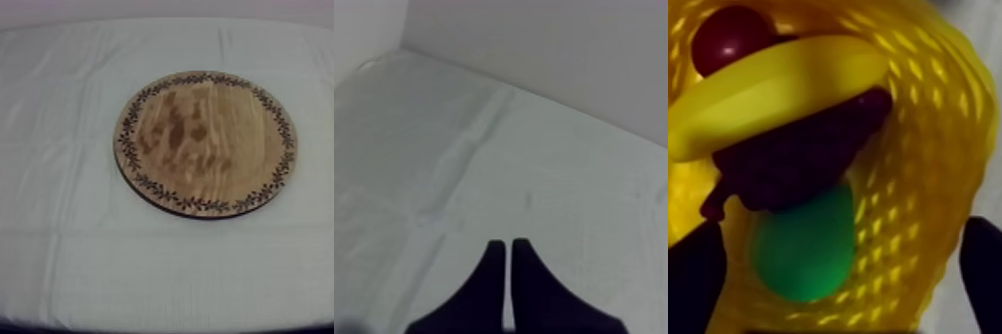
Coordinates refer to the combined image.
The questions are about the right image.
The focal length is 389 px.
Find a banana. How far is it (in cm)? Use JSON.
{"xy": [778, 89], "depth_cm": 17.7}
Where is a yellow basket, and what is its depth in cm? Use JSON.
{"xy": [931, 188], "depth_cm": 20.2}
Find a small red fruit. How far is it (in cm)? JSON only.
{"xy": [732, 37], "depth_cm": 18.5}
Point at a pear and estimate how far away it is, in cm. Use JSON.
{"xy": [806, 244], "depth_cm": 21.5}
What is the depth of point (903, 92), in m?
0.230
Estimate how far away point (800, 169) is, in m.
0.201
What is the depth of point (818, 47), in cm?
18.6
